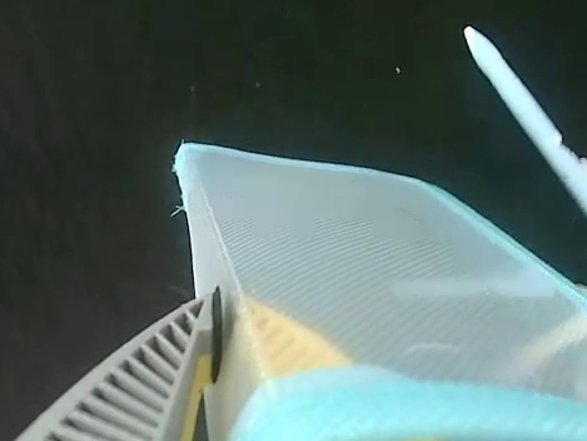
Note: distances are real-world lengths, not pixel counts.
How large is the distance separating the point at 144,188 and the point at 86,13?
0.123m

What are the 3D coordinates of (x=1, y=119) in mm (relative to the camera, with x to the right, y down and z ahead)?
(-181, -62, 352)

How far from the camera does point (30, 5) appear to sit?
366 mm

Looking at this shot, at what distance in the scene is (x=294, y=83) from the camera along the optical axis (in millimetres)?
334

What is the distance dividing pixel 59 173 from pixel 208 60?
11.2 centimetres

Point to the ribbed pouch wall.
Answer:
(394, 264)

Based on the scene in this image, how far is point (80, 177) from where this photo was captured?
338 millimetres

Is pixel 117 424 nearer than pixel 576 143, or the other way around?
pixel 117 424

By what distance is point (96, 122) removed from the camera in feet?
1.129

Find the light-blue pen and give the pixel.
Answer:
[551,158]

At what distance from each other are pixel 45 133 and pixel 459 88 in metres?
0.246

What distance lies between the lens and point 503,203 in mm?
307

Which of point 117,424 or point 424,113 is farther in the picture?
point 424,113

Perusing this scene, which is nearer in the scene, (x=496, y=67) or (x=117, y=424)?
(x=117, y=424)

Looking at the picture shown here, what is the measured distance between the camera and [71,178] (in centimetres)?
33.9

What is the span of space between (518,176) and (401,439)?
25.7 centimetres

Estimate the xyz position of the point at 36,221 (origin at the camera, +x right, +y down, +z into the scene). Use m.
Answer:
(-0.152, 0.000, 0.336)

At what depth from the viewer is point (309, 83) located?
0.333m

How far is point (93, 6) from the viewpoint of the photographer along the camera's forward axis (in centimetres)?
36.1
